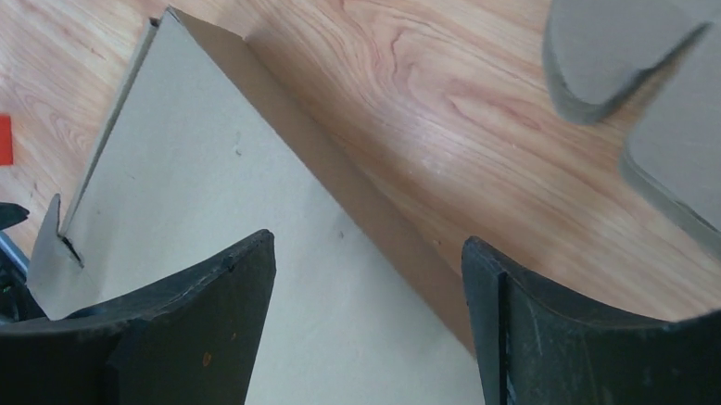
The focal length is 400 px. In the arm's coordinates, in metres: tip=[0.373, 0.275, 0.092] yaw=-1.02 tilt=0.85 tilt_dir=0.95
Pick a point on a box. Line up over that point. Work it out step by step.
Box: pixel (208, 186)
Going straight down, the gripper lands at: (430, 211)
Gap right in the image ≈ -0.099 m
Gap up in the image ≈ 0.016 m
Image right, in the arm's axes = (cos(yaw), sin(yaw)) = (cos(-1.02), sin(-1.02)) = (0.523, -0.852)
Image up, in the arm's axes = (-sin(yaw), cos(yaw)) = (0.852, 0.523)
Move = gap right × image right + gap up × image up = -0.099 × (0.523, -0.852) + 0.016 × (0.852, 0.523) = (-0.038, 0.093) m
Goal = tip + move = (0.373, 0.275) + (-0.038, 0.093) = (0.335, 0.368) m
Distance to move = √((-0.038)² + 0.093²) = 0.100 m
Lined up to begin with (within 0.02 m)? 0.100 ≥ 0.02, so no
